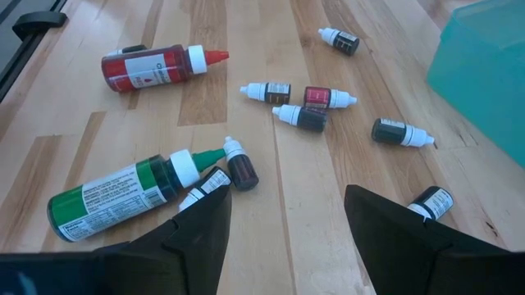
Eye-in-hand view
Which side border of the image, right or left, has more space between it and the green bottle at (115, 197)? Right
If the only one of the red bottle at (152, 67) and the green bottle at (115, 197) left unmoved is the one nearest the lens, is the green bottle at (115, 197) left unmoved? Yes
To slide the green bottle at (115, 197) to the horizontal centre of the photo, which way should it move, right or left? Right
